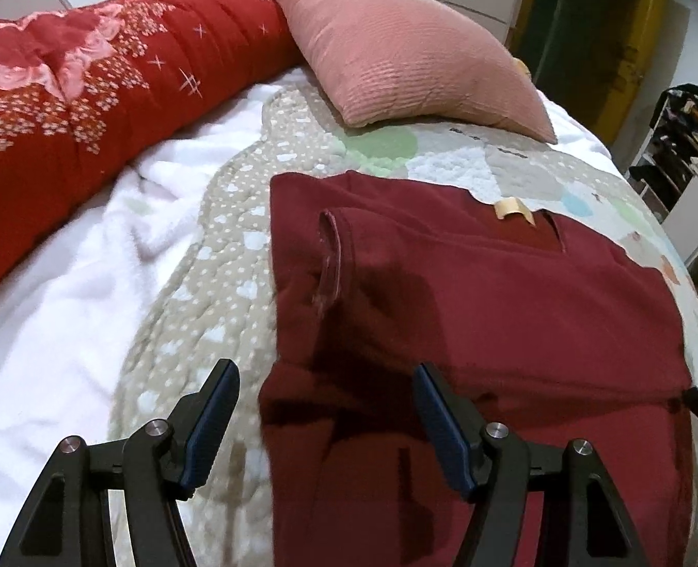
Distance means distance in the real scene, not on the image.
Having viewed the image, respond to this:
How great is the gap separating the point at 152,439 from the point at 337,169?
23.7cm

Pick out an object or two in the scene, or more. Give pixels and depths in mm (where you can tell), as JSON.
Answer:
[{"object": "pale neck label", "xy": [513, 210], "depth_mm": 247}, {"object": "long red comforter", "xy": [44, 124]}, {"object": "pink ribbed pillow", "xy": [406, 57], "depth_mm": 259}, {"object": "maroon garment", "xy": [482, 314], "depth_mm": 160}]

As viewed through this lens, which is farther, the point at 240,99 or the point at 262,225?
the point at 240,99

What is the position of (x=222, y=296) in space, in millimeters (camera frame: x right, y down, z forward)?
(-71, 7, 170)

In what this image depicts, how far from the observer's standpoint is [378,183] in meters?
0.23

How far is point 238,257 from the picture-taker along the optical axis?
0.619ft

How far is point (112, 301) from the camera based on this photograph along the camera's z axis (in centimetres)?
15.0

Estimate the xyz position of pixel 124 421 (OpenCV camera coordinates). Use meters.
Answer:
(-0.105, 0.066, 0.112)

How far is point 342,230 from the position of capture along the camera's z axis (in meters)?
0.15

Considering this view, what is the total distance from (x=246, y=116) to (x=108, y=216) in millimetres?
214

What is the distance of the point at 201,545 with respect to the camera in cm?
9.1

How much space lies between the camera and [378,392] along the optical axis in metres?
0.13

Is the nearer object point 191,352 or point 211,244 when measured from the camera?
point 191,352

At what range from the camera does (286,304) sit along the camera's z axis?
15.7cm

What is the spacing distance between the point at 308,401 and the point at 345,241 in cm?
7.3

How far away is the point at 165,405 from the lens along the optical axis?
0.12 metres

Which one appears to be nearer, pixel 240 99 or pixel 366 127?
pixel 366 127

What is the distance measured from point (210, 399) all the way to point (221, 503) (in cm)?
6.6
